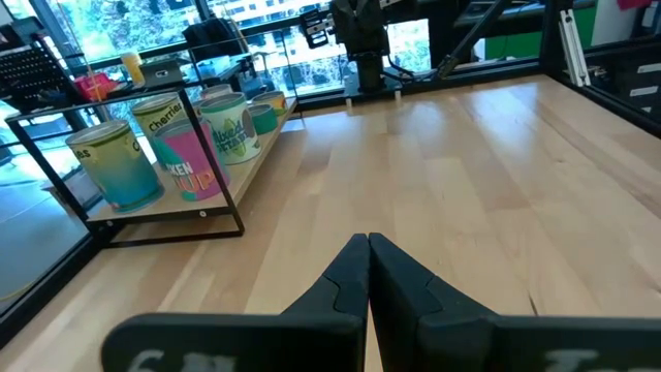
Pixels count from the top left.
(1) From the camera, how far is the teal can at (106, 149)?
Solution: 37.2 cm
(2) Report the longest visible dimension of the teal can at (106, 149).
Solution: 10.9 cm
